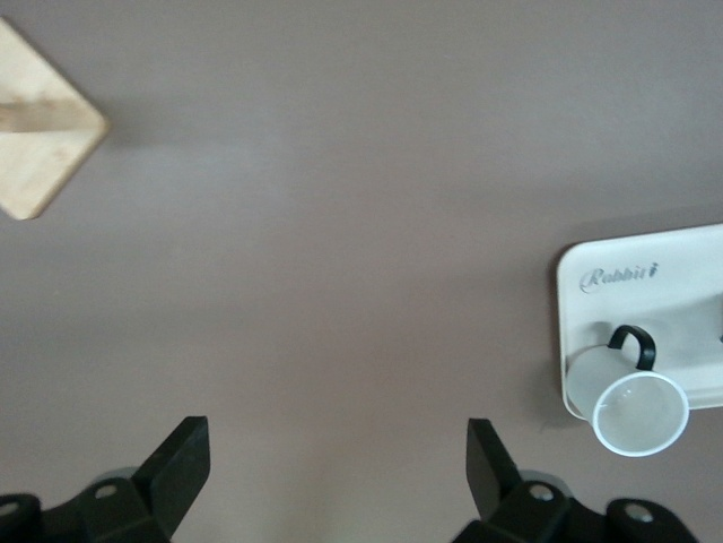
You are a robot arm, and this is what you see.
In image terms, is the black handle left of the end effector? Reply YES or NO.
Answer:
NO
How much does the wrist need to advance for the fingertips to be even with the black handle? Report lengths in meters. No need to be exact. Just the number.
Answer:
0.28
